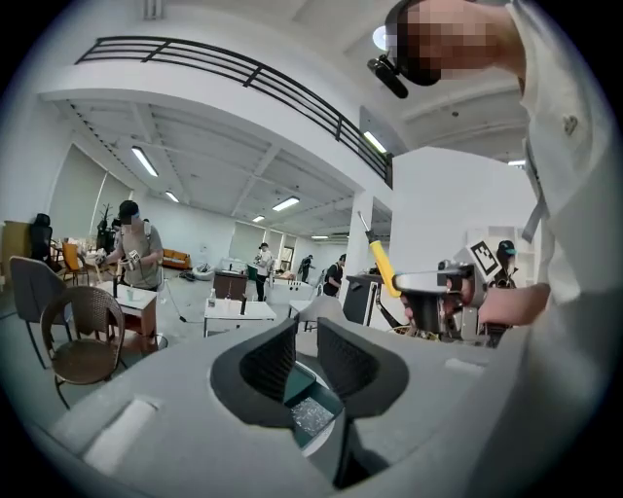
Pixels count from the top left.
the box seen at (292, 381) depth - 0.37 meters
